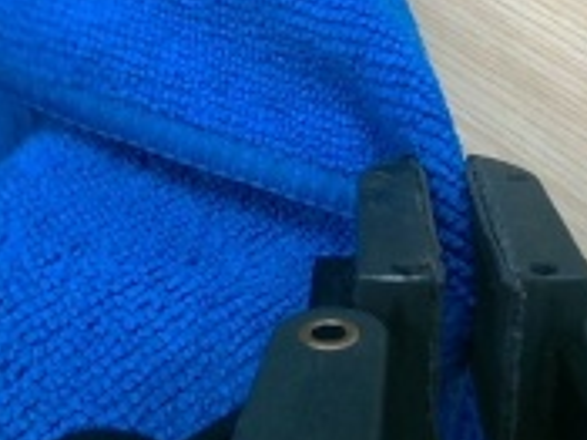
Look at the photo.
**what depth is the surface at [575, 25] at
Give it in mm.**
The depth is 183 millimeters.

**Depth reading at the surface at [112, 75], in mm?**
I'd estimate 104 millimeters.

**what is distance between the surface at [316, 1] and the surface at [538, 387]
Give it in mm.**
They're about 57 millimeters apart.

